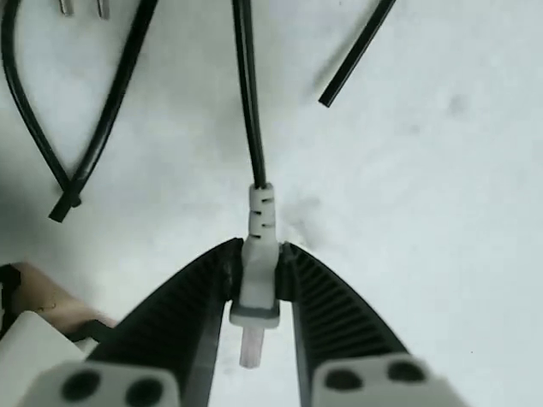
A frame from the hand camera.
(1) Range to the surface at (x=128, y=60)? I need it in millimetres. Format: JSON
Solution: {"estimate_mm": 139}
(2) Range to the desk @ (x=442, y=170)? I need it in millimetres. Format: JSON
Solution: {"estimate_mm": 172}
(3) Range to the surface at (x=406, y=120)? I need it in millimetres. Format: JSON
Solution: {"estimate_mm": 161}
